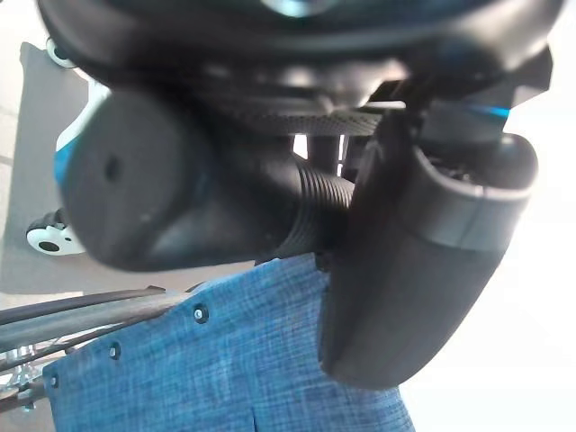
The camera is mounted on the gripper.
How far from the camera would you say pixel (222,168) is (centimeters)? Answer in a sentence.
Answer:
The camera is 5.1cm from pixel (222,168).
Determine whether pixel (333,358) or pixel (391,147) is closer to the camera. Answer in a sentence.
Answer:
Pixel (391,147) sits closer.
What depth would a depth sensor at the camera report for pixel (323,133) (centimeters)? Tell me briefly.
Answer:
Depth: 8.9cm.
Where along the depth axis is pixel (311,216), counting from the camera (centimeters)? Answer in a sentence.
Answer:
Pixel (311,216) sits about 7.4cm away.
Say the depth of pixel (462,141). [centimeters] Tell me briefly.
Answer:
5.8cm, roughly.
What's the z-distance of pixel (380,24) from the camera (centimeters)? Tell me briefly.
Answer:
Estimated at 4.1cm.
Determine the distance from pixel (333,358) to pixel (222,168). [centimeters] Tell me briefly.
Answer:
Somewhere around 7.5cm.
